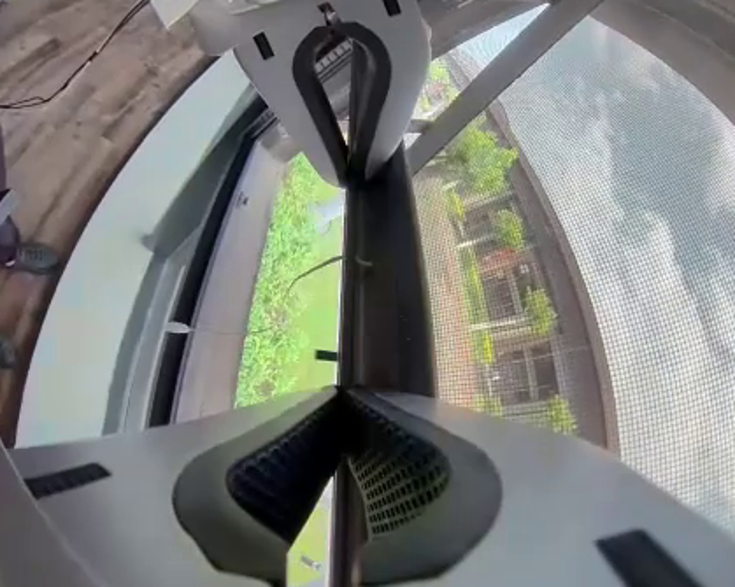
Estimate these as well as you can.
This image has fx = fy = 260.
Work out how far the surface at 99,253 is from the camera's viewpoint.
73.4 cm.

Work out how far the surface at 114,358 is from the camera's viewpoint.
75.8 cm.

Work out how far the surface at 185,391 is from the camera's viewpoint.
29.2 cm.

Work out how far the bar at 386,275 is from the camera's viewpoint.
12.8 cm.

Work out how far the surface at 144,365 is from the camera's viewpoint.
84.1 cm.

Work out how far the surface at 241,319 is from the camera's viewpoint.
41.2 cm.

